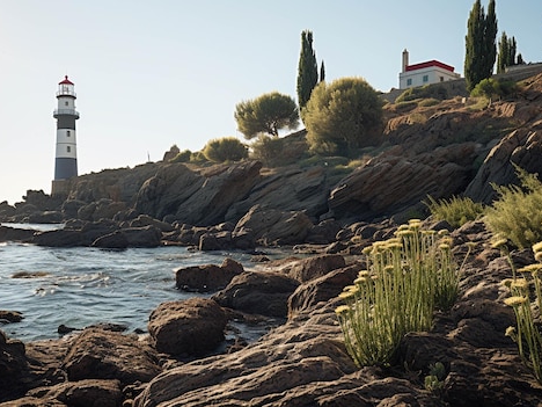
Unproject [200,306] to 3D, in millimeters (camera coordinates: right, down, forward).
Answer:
(-1291, 1896, 9548)

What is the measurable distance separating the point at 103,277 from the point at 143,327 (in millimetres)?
7938

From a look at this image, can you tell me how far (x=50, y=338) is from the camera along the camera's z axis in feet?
33.2

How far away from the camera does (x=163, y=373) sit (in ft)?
16.6

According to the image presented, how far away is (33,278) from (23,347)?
11.7 meters

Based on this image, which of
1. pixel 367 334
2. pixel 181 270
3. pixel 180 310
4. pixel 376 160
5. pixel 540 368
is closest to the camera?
pixel 540 368

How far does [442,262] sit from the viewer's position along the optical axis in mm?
5572

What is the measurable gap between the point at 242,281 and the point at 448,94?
54.7 m

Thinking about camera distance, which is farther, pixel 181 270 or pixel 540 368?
pixel 181 270

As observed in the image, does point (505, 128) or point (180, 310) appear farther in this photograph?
point (505, 128)

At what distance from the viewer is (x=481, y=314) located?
517 centimetres

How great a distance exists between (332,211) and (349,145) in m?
19.0

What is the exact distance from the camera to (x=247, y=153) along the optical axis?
6022 centimetres

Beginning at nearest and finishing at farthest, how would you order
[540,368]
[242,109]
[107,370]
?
1. [540,368]
2. [107,370]
3. [242,109]

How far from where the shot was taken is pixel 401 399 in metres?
3.70

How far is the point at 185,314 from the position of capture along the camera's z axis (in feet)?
29.5

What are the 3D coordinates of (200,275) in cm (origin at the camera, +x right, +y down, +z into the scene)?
(-209, 214, 1544)

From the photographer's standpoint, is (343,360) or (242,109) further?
(242,109)

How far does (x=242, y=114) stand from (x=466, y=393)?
64158 mm

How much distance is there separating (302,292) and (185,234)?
2312 centimetres

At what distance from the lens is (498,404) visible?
376 cm

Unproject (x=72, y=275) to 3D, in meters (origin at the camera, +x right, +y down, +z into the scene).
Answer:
(-7.30, 2.64, 18.91)

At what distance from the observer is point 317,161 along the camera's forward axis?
46917 millimetres
